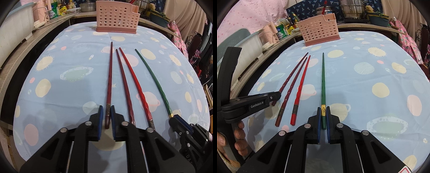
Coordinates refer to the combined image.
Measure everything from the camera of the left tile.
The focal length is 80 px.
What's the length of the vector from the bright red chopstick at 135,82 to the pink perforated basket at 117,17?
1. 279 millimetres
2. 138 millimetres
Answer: 1.
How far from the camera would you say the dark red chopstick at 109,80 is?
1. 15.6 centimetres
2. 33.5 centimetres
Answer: 1.
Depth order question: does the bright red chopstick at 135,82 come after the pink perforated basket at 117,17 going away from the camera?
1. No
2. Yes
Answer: 1.
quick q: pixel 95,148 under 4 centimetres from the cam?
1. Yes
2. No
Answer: 2.
